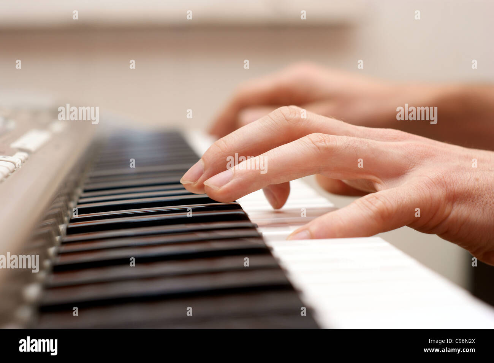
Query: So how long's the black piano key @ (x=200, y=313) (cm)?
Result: 8.5
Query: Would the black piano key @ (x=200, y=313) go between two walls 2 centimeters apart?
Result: yes
